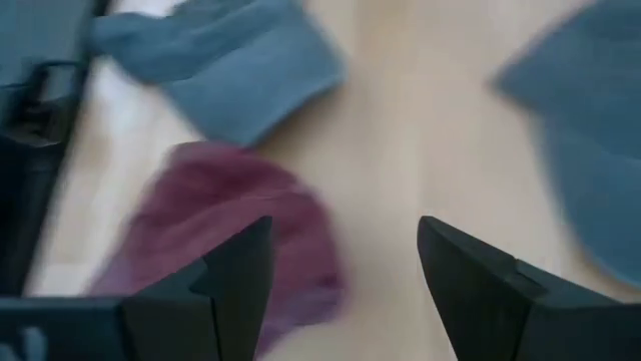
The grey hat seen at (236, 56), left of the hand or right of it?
left
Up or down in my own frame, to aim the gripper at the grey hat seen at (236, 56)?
Up
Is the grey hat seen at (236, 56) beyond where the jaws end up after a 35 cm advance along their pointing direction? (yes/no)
No
